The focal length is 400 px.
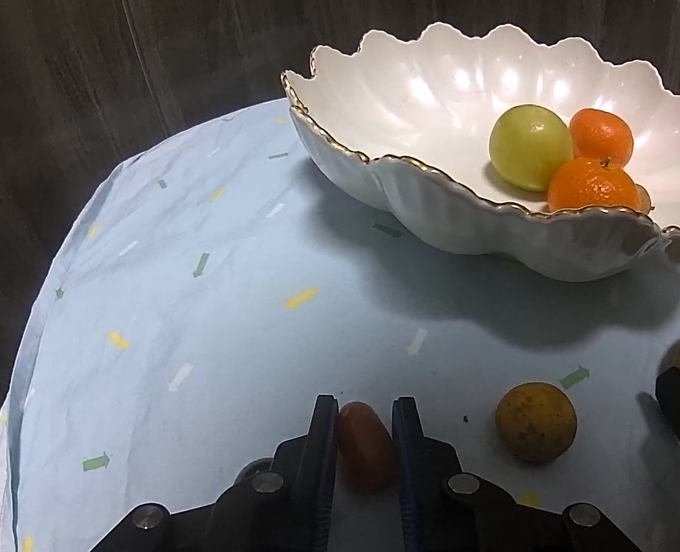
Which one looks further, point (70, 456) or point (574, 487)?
point (70, 456)

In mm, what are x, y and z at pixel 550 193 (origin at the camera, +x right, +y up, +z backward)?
(99, 41, -168)

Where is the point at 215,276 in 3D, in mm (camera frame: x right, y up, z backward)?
(-62, 0, -193)

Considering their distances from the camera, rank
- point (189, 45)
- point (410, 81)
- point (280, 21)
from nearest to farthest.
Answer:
point (410, 81), point (189, 45), point (280, 21)

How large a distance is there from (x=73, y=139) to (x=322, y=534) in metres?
0.42

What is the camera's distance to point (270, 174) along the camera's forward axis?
259mm

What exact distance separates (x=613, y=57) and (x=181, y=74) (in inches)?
19.93

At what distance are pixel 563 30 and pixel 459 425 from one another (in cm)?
51.9

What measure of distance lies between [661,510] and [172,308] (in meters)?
0.22

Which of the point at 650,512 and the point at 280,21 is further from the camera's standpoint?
the point at 280,21

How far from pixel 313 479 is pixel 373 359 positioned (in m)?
0.08

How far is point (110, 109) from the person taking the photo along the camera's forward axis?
1.113 ft

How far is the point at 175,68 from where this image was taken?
36.1cm

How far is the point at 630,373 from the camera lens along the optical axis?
0.12 meters

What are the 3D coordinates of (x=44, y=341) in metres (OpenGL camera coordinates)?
(-0.165, -0.032, -0.174)

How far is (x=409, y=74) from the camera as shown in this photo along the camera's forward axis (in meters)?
0.28

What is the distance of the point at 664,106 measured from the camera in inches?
7.98

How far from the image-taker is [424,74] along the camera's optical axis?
285mm

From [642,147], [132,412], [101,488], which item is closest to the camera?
[101,488]

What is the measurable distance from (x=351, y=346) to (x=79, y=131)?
0.37m

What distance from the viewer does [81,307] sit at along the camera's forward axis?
0.19 m

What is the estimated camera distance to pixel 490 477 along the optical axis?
110 millimetres

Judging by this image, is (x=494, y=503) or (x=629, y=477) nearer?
(x=494, y=503)
